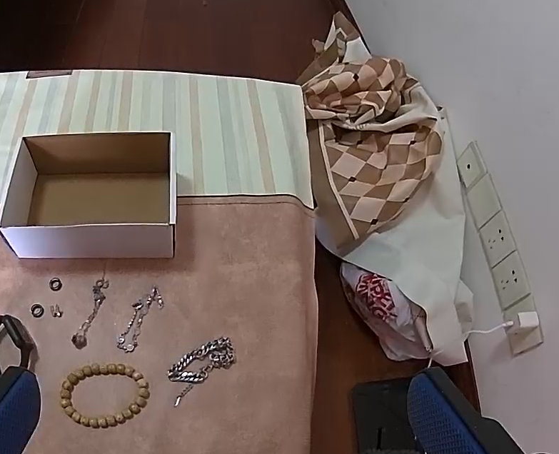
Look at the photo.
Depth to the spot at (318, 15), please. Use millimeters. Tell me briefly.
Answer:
From the viewpoint of this photo, the spot at (318, 15) is 1584 millimeters away.
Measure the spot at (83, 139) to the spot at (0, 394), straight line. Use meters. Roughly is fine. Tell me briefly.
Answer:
The 3D distance between the spot at (83, 139) and the spot at (0, 394) comes to 0.42 meters.
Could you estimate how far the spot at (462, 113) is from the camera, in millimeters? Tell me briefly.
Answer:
The spot at (462, 113) is at a depth of 906 millimeters.
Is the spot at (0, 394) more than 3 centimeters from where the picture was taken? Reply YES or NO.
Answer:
YES.
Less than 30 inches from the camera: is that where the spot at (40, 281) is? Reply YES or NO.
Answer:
YES.
